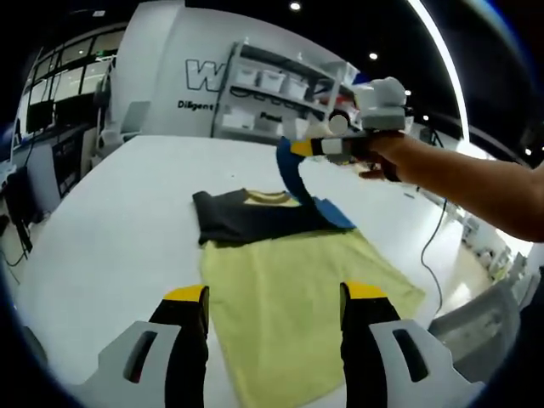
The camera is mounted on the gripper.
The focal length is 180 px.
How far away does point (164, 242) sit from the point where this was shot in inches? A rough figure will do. 9 in.
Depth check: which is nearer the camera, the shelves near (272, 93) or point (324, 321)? Point (324, 321).
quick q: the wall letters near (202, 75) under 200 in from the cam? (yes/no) Yes.
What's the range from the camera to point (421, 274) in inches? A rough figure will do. 12 in.
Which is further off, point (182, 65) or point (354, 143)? Point (182, 65).
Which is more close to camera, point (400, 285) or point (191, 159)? Point (400, 285).
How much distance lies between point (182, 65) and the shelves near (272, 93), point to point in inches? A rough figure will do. 53 in.
